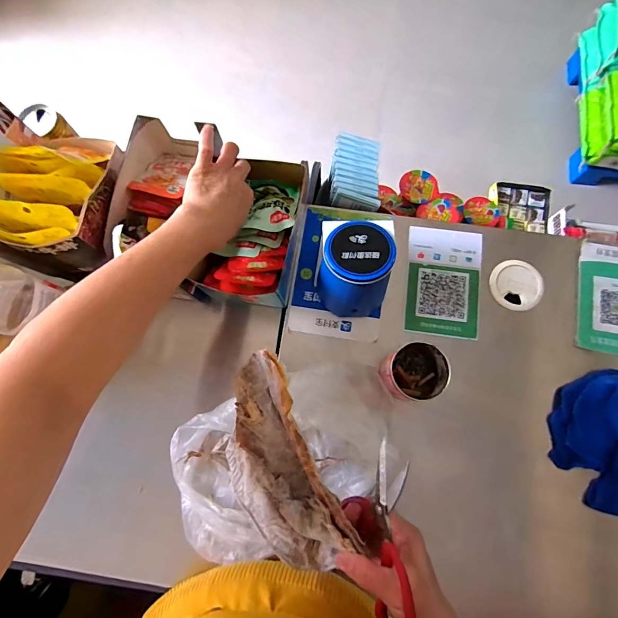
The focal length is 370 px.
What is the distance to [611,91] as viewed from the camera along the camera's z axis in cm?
126.0

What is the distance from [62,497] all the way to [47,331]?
0.28m

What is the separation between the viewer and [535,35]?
1.83m

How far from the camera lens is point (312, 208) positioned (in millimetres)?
519

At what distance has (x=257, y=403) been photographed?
33.8 cm

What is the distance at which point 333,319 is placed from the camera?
48.3cm

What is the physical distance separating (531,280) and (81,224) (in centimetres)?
54.5

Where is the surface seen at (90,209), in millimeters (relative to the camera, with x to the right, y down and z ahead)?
(-238, -109, 401)

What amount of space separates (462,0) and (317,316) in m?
2.25

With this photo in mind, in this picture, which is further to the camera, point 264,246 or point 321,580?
point 264,246

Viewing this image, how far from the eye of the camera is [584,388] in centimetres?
45.3

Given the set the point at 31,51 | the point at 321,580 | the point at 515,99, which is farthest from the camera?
the point at 515,99

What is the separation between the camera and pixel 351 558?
31.5cm

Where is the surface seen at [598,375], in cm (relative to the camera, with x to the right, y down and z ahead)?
(35.7, 8.2, 45.4)

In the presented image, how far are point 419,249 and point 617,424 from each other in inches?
12.16

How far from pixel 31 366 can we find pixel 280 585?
1.000 feet

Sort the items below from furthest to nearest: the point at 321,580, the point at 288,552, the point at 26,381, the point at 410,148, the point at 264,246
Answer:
the point at 410,148 > the point at 264,246 > the point at 321,580 > the point at 288,552 > the point at 26,381

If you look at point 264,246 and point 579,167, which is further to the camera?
point 579,167

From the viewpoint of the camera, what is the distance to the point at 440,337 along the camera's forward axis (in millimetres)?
478

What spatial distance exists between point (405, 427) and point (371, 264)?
0.21 m

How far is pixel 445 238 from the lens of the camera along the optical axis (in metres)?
0.51

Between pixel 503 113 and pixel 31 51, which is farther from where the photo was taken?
pixel 503 113

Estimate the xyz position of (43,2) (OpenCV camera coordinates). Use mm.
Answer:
(-1122, -1297, 1556)
